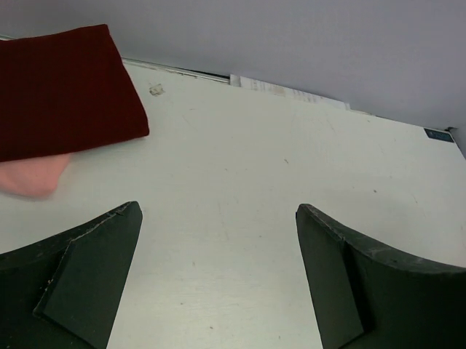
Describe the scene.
A mostly empty white tabletop stands against a plain greyish wall. A dark maroon cloth and a salmon pink cloth lie at the left, and a pale strip with faint markings lies along the back edge. Two dark gripper fingers reach in from the bottom of the view.
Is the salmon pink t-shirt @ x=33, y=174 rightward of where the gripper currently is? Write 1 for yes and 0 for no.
0
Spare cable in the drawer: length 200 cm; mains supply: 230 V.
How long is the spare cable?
200 cm
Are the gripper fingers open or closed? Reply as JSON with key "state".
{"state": "open"}
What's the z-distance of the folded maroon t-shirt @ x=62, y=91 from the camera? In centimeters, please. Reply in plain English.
Close to 38.9 cm.
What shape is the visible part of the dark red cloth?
It is roughly a four-sided shape with mostly straight edges.
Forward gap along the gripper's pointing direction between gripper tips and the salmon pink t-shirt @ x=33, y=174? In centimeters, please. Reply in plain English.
Looks like 13.7 cm.
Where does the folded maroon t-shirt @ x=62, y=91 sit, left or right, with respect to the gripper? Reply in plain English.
That's left.
